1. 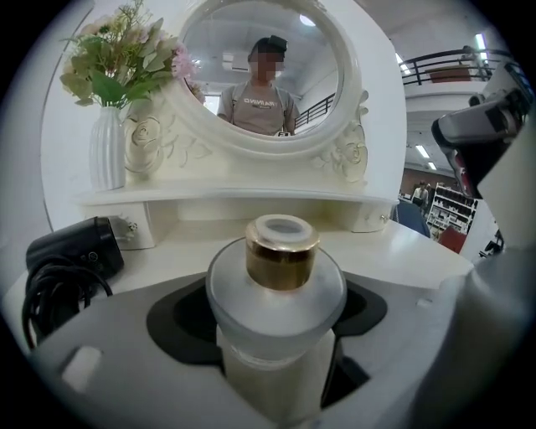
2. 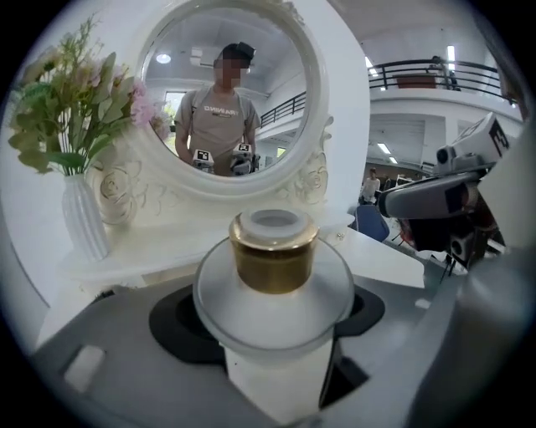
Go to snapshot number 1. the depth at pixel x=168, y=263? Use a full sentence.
Seen from the camera, pixel x=168, y=263 lies at a depth of 13.2cm.
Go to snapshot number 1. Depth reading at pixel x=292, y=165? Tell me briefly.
The depth of pixel x=292, y=165 is 27.4cm.
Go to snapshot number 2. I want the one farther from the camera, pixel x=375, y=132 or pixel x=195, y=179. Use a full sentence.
In terms of distance to the camera, between pixel x=375, y=132 and pixel x=195, y=179 the larger belongs to pixel x=375, y=132.
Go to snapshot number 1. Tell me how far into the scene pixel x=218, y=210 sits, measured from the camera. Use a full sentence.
As far as I can tell, pixel x=218, y=210 is 24.8cm from the camera.
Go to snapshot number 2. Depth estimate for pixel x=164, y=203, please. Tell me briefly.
The range from the camera to pixel x=164, y=203 is 20.9cm.
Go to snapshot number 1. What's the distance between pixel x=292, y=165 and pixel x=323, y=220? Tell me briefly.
Pixel x=323, y=220 lies at a distance from pixel x=292, y=165 of about 16.3cm.
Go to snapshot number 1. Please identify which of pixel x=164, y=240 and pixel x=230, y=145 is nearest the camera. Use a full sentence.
Between pixel x=164, y=240 and pixel x=230, y=145, the one that comes first in depth is pixel x=164, y=240.
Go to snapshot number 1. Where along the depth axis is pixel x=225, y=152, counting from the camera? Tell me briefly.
Pixel x=225, y=152 sits 22.6cm from the camera.
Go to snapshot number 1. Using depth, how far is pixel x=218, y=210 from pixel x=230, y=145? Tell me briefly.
From pixel x=218, y=210 to pixel x=230, y=145 it is 13.1cm.
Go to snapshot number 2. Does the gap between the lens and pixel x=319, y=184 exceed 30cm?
Yes.
